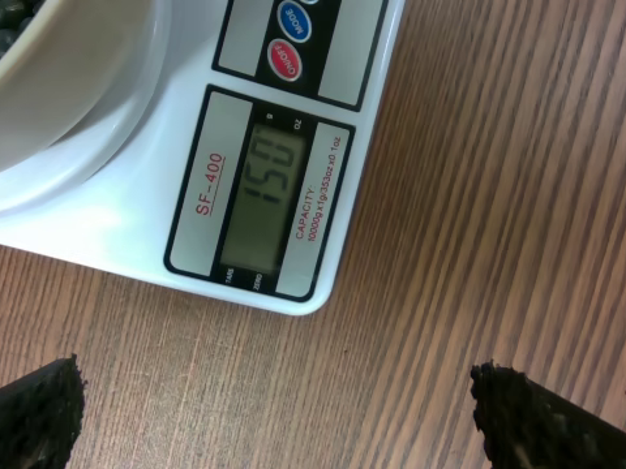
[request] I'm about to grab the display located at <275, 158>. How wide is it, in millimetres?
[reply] 20
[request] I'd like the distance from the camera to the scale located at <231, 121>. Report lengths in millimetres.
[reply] 150
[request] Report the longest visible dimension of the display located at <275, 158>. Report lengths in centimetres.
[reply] 5.1
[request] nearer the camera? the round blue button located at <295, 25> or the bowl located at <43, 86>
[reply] bowl
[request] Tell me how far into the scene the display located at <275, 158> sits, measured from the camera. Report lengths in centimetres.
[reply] 15.3
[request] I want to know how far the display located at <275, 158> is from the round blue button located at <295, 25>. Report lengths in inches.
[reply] 1.9
